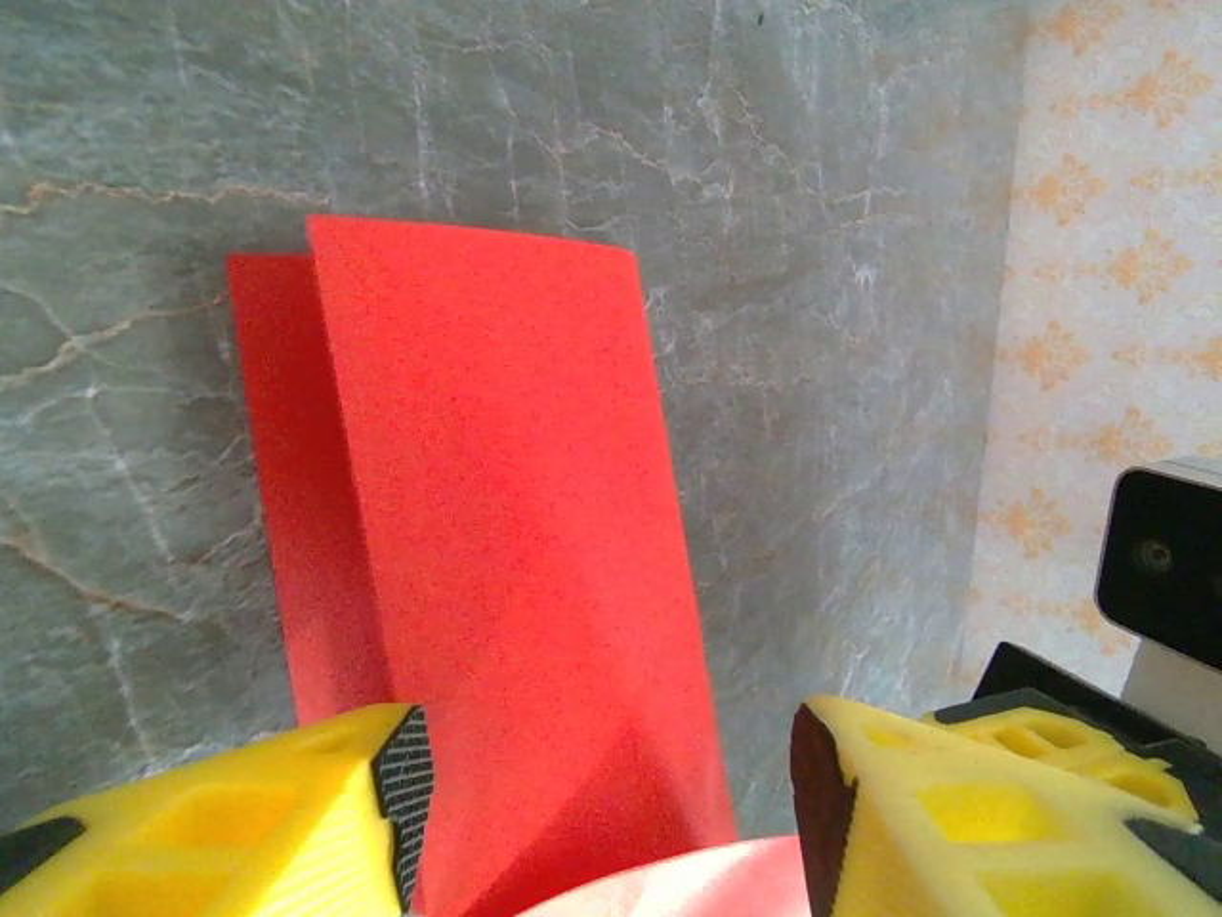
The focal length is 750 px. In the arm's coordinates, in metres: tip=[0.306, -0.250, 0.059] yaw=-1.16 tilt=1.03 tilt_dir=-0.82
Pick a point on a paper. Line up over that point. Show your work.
Paper: at (497, 535)
Going straight down, the gripper lands at: (403, 668)
Gap right in the picture ≈ 0.021 m
Gap up in the picture ≈ 0.016 m
Picture right, in the arm's axes = (cos(yaw), sin(yaw)) = (cos(-1.16), sin(-1.16)) = (0.399, -0.917)
Picture up, in the arm's axes = (-sin(yaw), cos(yaw)) = (0.917, 0.399)
Move = gap right · picture right + gap up · picture up = 0.021 · (0.399, -0.917) + 0.016 · (0.917, 0.399) = (0.023, -0.013) m
Target = tip + move = (0.306, -0.250) + (0.023, -0.013) = (0.329, -0.263) m
Length of the move = √(0.023² + (-0.013)²) = 0.026 m
Lined up already (within 0.02 m)? 0.026 ≥ 0.02, so no
